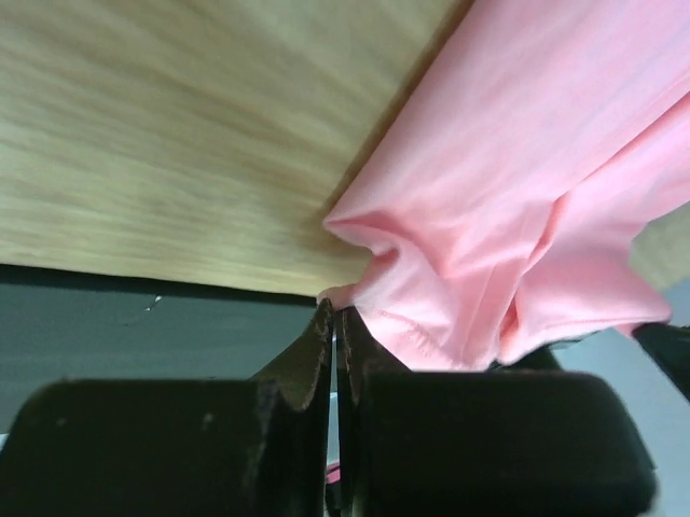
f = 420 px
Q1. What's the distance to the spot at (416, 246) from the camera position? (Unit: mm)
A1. It's 141 mm away.

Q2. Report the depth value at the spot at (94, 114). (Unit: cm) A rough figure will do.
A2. It's roughly 8 cm from the lens.

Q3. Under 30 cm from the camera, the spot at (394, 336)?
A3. Yes.

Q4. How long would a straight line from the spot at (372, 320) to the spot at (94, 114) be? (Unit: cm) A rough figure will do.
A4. It comes to 11 cm.

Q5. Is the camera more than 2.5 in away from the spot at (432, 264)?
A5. Yes.

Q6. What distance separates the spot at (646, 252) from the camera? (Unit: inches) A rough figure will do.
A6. I'd say 13 in.

